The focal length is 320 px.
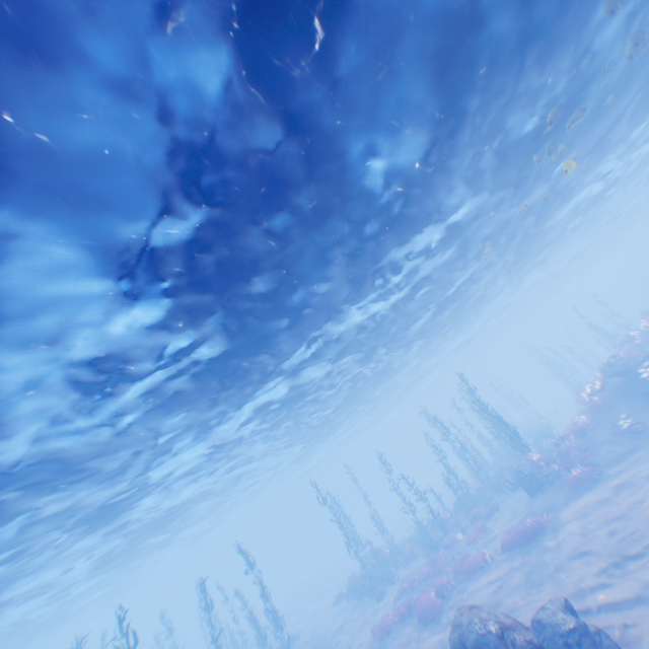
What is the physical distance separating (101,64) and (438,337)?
31618 mm

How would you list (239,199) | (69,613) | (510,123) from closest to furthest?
(239,199) < (510,123) < (69,613)

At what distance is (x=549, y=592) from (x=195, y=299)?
1533 cm

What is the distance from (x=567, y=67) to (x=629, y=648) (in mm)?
16421

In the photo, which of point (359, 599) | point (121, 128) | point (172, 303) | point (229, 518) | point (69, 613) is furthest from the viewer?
point (229, 518)

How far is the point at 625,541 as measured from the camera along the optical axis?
427 inches

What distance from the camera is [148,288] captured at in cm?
812

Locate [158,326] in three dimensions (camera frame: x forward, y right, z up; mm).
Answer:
(9336, -4770, -44)

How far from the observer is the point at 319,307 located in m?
13.9

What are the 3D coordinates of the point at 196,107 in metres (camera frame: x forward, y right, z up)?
(5.71, -2.26, 3.81)

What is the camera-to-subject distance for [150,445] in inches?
591

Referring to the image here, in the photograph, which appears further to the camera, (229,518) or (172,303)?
(229,518)

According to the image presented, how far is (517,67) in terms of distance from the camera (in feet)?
30.8

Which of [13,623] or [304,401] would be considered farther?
[13,623]

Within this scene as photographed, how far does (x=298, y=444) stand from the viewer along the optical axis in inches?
1367

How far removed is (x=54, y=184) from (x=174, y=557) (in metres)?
59.4

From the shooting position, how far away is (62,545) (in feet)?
60.7

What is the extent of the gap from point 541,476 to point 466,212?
1580 cm

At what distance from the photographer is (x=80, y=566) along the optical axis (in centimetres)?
2395

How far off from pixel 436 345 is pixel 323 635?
25830mm

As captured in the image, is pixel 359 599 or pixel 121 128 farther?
pixel 359 599

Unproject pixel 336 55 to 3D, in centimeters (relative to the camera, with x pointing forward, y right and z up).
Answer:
(634, 23, 526)

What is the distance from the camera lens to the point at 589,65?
1127 cm
